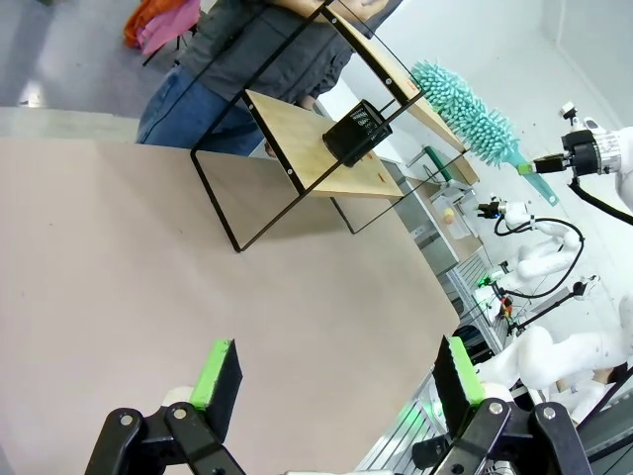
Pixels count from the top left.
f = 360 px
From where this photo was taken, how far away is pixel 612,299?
274.1 cm
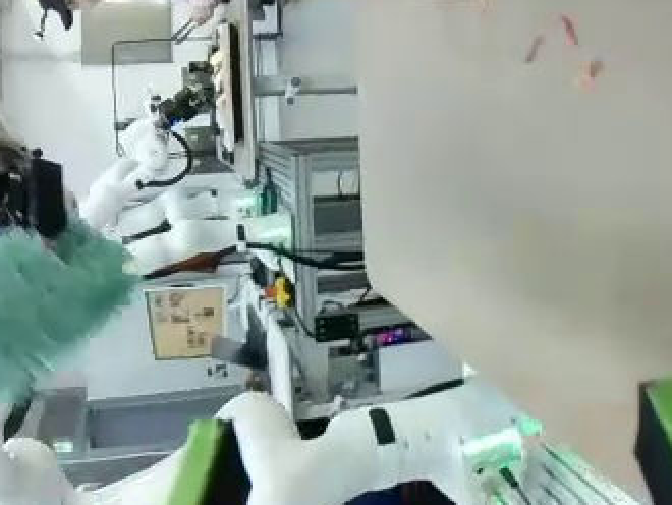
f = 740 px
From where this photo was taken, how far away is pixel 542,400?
78.1 cm
